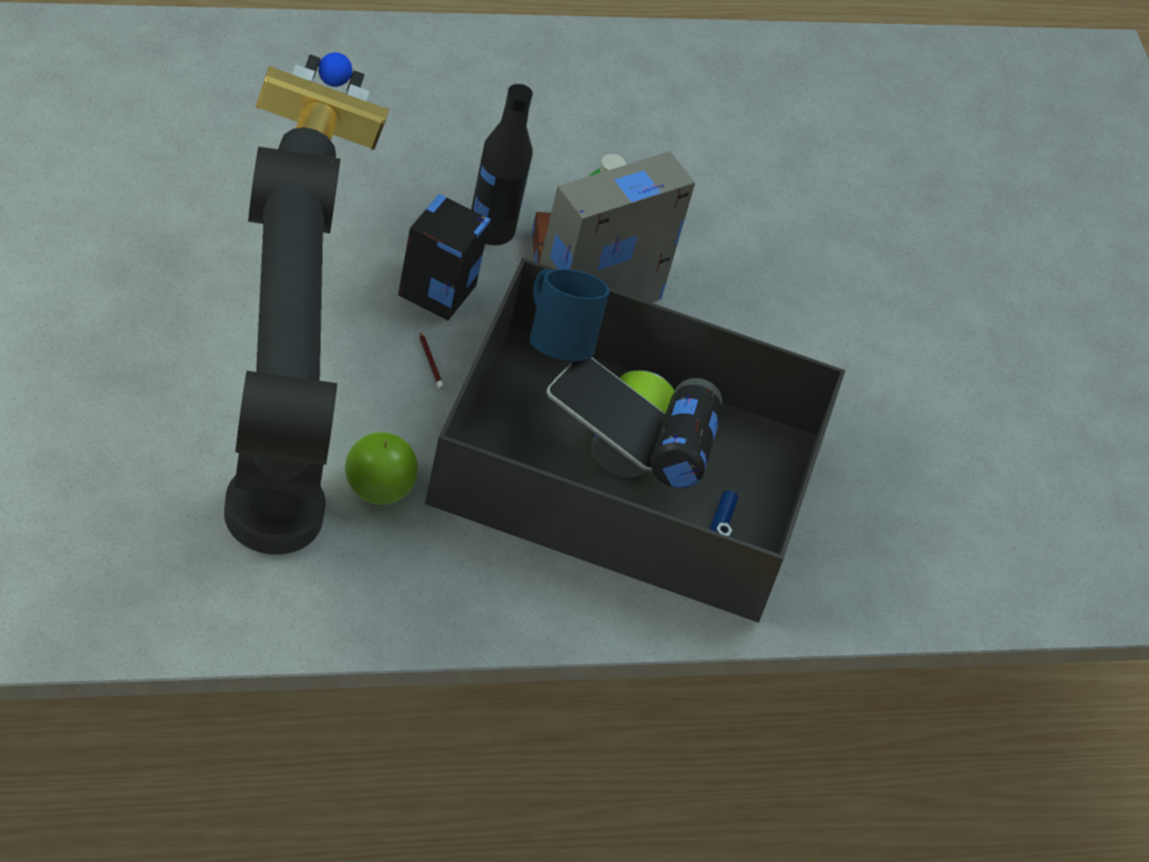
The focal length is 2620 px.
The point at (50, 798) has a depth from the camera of 11.2ft.
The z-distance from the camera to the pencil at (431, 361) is 10.1ft.
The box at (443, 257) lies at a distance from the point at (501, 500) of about 1.1ft.
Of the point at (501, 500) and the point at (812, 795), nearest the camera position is the point at (501, 500).
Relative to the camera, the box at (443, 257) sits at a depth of 10.1ft.
